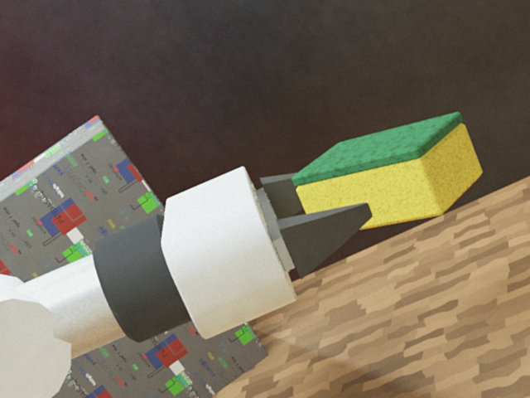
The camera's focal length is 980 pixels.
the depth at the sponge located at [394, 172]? 20.2 in
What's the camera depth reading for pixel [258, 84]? 38.3 in
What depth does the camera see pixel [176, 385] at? 28.1 in
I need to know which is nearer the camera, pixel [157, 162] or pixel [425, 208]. pixel [425, 208]
